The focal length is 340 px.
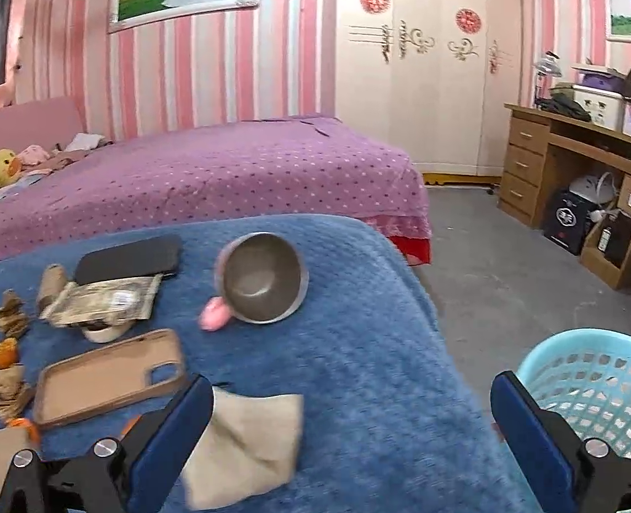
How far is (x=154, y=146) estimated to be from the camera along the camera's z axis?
66.30 inches

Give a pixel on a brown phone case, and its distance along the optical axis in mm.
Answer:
[107,378], 241 mm

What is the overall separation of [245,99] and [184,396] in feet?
9.75

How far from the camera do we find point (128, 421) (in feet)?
0.68

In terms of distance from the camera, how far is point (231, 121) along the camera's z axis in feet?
8.94

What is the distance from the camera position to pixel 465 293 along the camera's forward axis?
1224 millimetres

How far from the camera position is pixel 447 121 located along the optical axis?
7.732ft

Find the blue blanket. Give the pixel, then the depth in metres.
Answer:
(377,350), 0.264 metres

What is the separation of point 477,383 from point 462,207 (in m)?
1.54

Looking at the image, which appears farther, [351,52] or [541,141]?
[351,52]

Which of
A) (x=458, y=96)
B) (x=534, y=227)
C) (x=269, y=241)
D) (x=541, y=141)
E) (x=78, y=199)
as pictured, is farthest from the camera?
(x=458, y=96)

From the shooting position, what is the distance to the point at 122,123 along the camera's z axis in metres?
2.53

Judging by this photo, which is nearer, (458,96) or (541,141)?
(541,141)

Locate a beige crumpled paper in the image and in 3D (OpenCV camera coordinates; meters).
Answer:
[251, 444], at (-0.040, 0.109, 0.176)

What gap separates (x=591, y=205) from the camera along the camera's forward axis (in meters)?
1.41

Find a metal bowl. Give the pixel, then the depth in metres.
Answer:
[265, 279], 0.345 metres

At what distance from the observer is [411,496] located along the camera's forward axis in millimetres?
153

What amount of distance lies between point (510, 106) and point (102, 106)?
324.6cm

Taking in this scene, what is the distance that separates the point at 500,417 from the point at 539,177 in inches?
82.90

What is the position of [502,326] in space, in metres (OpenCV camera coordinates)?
(0.644, 0.235, 1.038)

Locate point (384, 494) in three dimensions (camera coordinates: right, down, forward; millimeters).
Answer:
(36, 135, 157)
